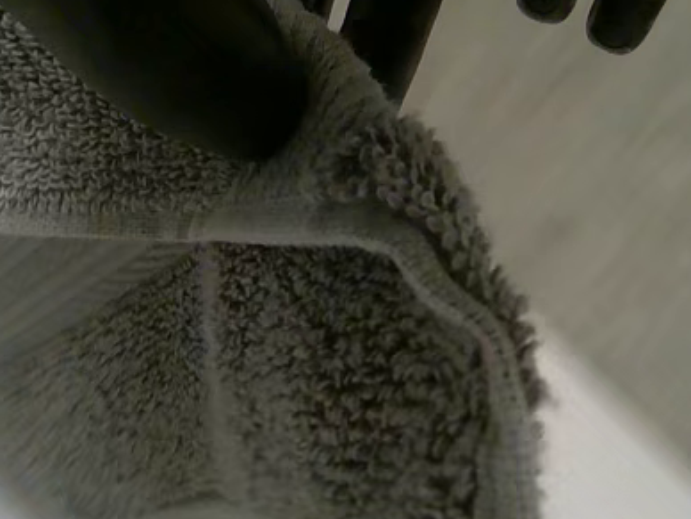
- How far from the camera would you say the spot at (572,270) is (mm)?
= 576
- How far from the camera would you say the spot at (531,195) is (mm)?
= 583
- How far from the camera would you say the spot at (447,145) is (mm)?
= 618
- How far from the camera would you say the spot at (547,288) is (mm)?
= 590
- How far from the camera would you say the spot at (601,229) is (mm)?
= 557
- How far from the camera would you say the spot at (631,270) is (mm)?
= 550
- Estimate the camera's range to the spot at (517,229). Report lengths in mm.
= 596
